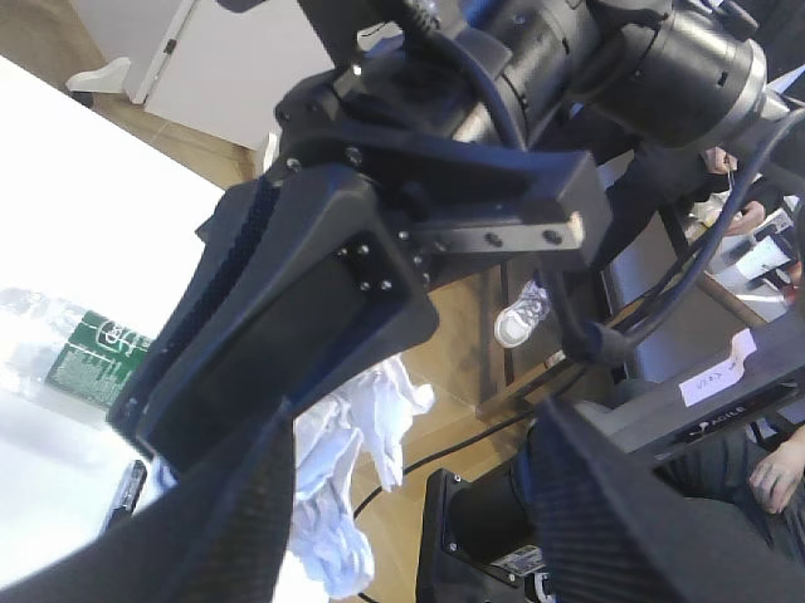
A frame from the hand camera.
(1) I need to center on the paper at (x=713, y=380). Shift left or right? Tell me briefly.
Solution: The paper at (x=713, y=380) lies to the gripper's right.
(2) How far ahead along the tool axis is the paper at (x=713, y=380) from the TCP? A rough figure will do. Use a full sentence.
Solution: The forward distance from the fingertips along the approach axis to the paper at (x=713, y=380) is 27 centimeters.
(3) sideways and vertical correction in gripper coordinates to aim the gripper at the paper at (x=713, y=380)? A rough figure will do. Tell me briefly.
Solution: It's 21 centimeters to the right and 14 centimeters down.
